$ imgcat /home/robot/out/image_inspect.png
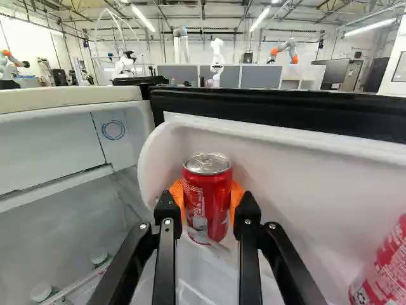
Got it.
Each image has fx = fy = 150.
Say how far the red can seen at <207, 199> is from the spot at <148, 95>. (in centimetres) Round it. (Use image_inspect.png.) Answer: 18 cm
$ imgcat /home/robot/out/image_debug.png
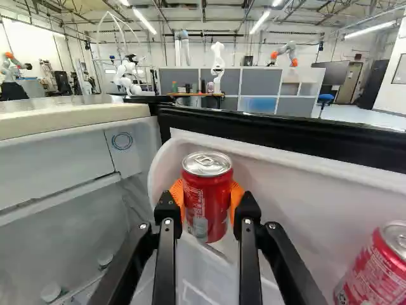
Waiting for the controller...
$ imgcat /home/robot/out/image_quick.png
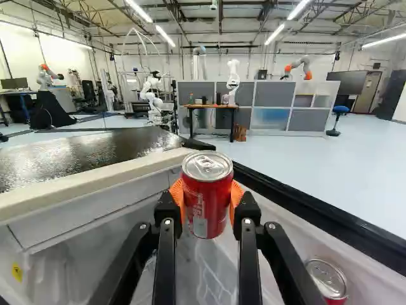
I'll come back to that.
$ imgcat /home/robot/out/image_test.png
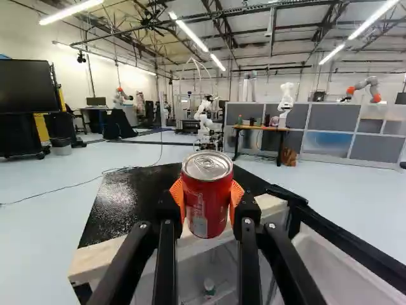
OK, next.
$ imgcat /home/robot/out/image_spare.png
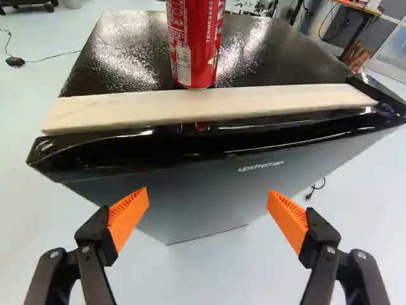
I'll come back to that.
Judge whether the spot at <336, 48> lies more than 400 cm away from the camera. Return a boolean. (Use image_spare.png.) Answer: False
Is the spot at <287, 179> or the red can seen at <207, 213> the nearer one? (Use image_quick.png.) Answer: The red can seen at <207, 213>
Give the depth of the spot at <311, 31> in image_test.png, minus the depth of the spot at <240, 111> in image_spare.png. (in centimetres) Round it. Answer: 570 cm
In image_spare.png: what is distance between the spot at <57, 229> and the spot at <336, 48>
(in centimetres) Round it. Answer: 400 cm
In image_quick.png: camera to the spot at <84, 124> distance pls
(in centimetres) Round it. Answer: 466 cm
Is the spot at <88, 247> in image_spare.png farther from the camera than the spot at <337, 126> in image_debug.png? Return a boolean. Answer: False
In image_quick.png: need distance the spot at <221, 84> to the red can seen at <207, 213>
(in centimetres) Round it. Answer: 358 cm
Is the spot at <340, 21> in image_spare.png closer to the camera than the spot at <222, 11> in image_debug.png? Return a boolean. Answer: True
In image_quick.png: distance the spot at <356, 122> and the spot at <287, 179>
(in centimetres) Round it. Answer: 618 cm
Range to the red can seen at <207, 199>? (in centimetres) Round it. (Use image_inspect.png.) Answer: 17 cm
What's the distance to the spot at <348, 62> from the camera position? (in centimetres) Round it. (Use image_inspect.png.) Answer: 678 cm
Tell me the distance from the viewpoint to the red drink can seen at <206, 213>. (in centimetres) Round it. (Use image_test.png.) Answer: 18 cm
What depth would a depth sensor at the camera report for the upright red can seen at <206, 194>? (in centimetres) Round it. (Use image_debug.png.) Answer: 16 cm
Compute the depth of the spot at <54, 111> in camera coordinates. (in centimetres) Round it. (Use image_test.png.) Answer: 270 cm
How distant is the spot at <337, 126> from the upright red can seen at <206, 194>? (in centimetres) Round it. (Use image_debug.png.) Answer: 14 cm
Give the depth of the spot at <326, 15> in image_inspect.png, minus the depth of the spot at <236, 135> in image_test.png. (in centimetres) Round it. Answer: 314 cm
